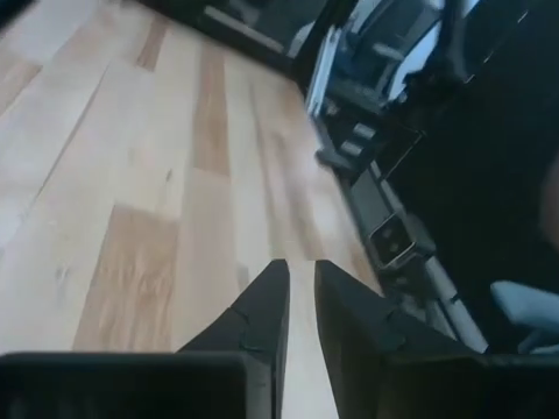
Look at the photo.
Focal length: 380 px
[request] Compute the depth of pixel (129, 54) in camera coordinates. In inches, please.
[reply] 16.9 in
[request] Measure the straight-line distance from pixel (129, 54) to pixel (361, 205). In inches, please.
[reply] 12.5 in
[request] How much is the distance from pixel (11, 328) to pixel (260, 115)? In inches, please.
[reply] 15.1 in
[request] Which has the lower depth value, pixel (361, 205) or pixel (266, 257)?
[reply] Pixel (266, 257)
